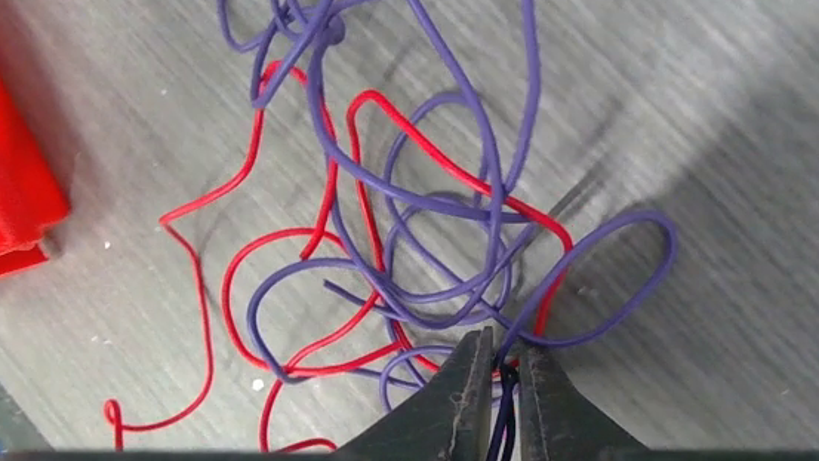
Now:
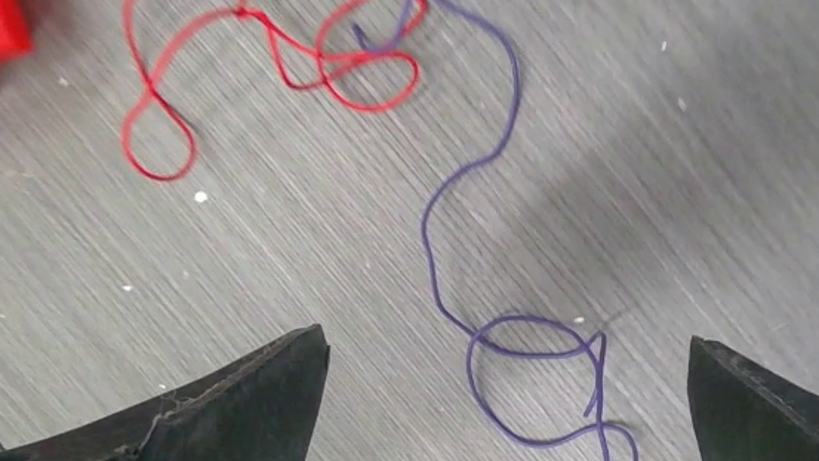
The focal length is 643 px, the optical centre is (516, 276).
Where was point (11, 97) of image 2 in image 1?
[72, 259]
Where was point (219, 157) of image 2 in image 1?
[266, 342]
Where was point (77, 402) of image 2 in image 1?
out of view
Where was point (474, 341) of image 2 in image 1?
out of view
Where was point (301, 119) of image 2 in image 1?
[342, 303]
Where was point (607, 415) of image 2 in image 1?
out of view
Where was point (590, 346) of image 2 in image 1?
out of view
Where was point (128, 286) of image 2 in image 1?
out of view
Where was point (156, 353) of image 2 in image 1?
out of view
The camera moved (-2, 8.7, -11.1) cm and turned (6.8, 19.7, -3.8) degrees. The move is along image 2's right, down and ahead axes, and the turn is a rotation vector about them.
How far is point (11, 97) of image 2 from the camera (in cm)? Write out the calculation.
Match in image 1: (72, 259)
Lens distortion: small
Without the rotation = (72, 259) rotated by (-6.8, -19.7, 3.8) degrees = (-380, 294)
Parallax in x = -380 - 11 = -391 px
Pixels from centre = -380 - 516 = -896 px
Depth = (focal length × move right - pixels from centre × move ahead) / parallax = (643 × (-2) - (-896) × (-11.1)) / (-391) = (-1286 - 9945.6) / (-391) = -11231.6 / (-391) = 28.7 cm
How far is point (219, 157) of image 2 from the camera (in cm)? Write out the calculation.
Match in image 1: (266, 342)
Lens distortion: small
Without the rotation = (266, 342) rotated by (-6.8, -19.7, 3.8) degrees = (-60, 417)
Parallax in x = -60 - 219 = -279 px
Pixels from centre = -60 - 516 = -576 px
Depth = (focal length × move right - pixels from centre × move ahead) / parallax = (643 × (-2) - (-576) × (-11.1)) / (-279) = (-1286 - 6393.6) / (-279) = -7679.6 / (-279) = 27.5 cm
